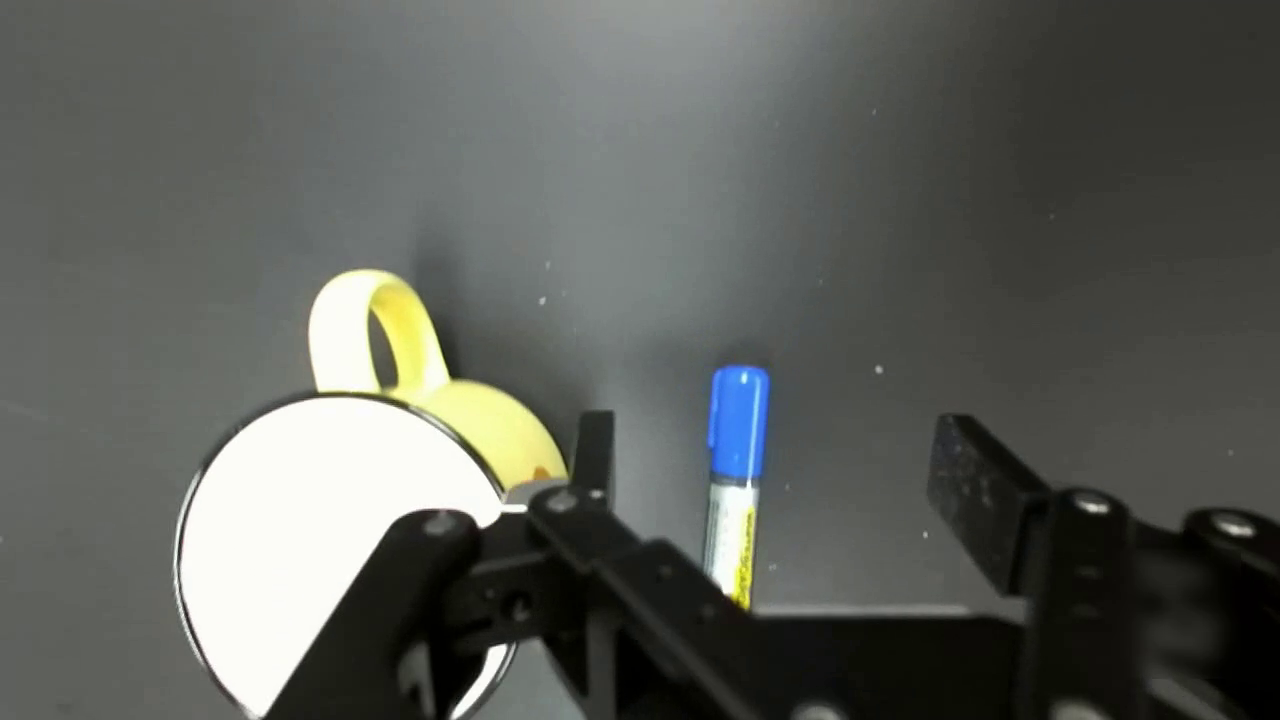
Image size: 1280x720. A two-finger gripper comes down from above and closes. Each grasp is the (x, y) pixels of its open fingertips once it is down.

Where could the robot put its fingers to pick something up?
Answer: [[724, 594], [767, 352]]

